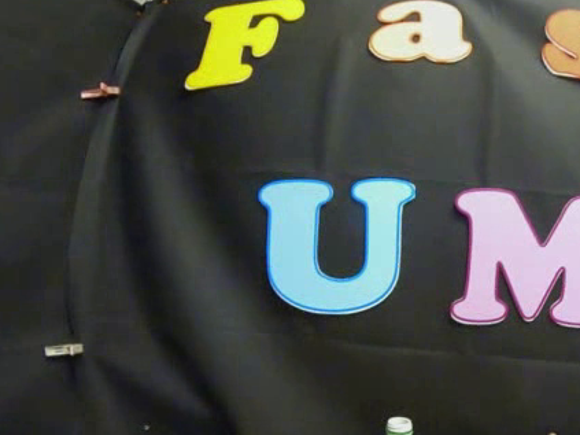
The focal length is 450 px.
At what distance from the camera does pixel (521, 332) appear? Measure in inches. A rough figure will do. Write numbers in words.
Thirty inches.
Tell me the distance from the viewpoint to pixel (550, 306). Measure in inches. A rough figure will do. Write numbers in words.
Twenty-nine inches.
How far away does pixel (85, 264) sit from the point where this was shot? Measure in inches. A rough figure will do. Write numbers in words.
Forty-one inches.
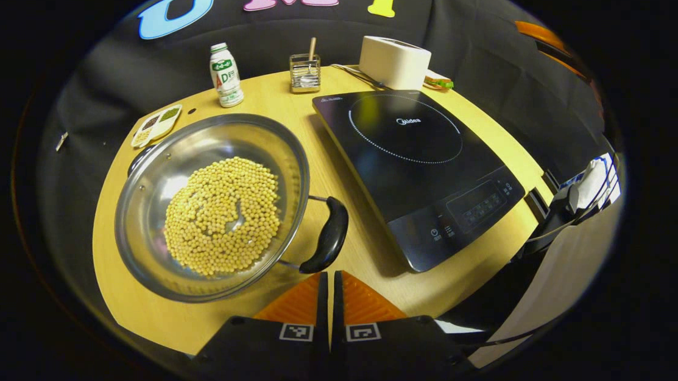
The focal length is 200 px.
At what distance from the camera does pixel (374, 321) appear? Measure in inches. A rough figure will do. Write numbers in words.
Three inches.
Tell me the distance from the viewpoint to pixel (307, 70). Measure in inches. A rough figure will do. Write numbers in words.
Sixteen inches.
How far away does pixel (371, 250) sit from the point where this was shot? Measure in inches. A rough figure will do. Write numbers in words.
Nine inches.
